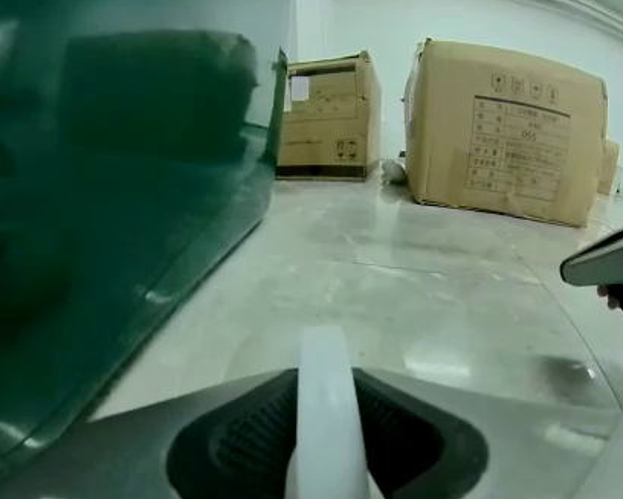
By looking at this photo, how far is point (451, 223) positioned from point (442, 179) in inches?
6.25

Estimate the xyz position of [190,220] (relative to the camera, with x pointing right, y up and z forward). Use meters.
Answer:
(-0.127, 0.031, 0.226)

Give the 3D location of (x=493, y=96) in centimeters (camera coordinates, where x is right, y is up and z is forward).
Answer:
(43.8, 37.7, 40.7)

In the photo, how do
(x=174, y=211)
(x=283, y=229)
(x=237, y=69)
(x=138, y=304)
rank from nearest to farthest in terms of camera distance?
(x=138, y=304)
(x=174, y=211)
(x=237, y=69)
(x=283, y=229)

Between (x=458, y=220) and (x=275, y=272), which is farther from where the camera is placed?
(x=458, y=220)

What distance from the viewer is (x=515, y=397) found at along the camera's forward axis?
121 mm

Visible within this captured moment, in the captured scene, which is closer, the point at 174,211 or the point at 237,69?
the point at 174,211

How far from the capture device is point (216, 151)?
246 millimetres

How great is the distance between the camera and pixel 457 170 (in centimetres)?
52.5

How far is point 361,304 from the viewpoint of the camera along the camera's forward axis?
242 millimetres

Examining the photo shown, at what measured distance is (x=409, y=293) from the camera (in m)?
0.25

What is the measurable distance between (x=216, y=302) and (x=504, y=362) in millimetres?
299

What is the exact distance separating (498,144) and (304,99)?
2.454 ft

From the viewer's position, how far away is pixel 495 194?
19.98 inches

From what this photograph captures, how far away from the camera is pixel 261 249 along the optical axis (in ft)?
1.24

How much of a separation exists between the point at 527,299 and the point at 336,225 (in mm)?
354

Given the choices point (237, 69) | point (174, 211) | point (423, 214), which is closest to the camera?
point (174, 211)

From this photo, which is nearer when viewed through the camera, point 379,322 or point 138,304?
point 138,304

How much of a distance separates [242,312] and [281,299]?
4.6 centimetres

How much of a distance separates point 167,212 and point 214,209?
0.09 metres

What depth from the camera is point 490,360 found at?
157 millimetres

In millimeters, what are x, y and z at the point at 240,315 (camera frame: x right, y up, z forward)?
(-75, -69, 232)

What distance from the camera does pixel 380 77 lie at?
2398mm
